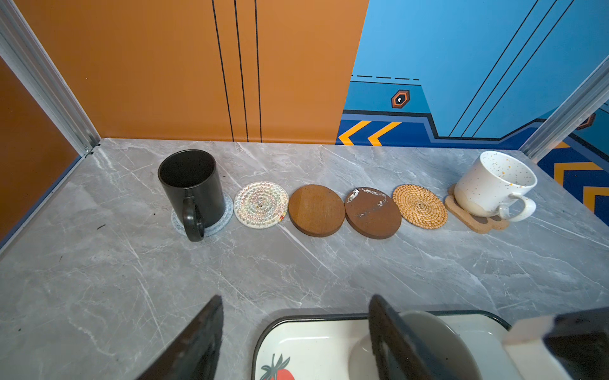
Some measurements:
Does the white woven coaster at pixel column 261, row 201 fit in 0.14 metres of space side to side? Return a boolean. True
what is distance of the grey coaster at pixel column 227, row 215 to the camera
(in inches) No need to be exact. About 15 inches
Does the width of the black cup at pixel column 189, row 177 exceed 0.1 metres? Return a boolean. False
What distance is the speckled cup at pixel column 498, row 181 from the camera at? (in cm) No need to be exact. About 37 centimetres
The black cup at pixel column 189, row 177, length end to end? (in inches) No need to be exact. About 5 inches
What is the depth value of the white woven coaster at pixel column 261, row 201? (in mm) About 411 millimetres
